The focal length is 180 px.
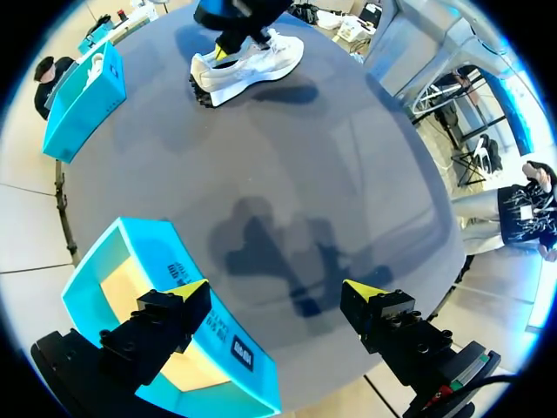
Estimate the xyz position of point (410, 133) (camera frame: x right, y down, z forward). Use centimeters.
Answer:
(36.1, -21.6, 36.7)

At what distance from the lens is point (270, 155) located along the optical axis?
0.33 meters

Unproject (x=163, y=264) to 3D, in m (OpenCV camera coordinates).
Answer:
(-0.154, 0.069, 0.209)

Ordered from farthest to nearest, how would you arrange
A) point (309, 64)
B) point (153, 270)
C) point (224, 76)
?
point (309, 64)
point (224, 76)
point (153, 270)

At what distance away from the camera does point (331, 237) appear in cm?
32.9

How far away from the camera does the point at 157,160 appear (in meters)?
0.31

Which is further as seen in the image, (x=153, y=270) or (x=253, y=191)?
(x=253, y=191)

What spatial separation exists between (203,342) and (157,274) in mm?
102

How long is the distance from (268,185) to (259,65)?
9.87 inches

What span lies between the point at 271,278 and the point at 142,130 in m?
0.43

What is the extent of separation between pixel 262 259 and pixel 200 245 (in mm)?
114

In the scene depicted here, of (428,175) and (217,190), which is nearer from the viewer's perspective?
(217,190)

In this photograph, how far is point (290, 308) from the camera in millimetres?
313

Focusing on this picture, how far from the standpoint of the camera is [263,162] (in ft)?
1.08

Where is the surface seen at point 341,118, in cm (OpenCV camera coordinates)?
(14.3, -20.8, 35.0)

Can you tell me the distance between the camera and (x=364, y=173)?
1.131ft

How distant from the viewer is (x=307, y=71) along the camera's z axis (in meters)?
0.35

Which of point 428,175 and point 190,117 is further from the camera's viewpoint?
point 428,175

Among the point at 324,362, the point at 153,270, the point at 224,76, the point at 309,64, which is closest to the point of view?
the point at 153,270

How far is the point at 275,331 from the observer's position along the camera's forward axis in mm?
307

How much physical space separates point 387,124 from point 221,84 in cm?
39.3

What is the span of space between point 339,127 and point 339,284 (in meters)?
0.32

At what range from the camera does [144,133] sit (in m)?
0.31
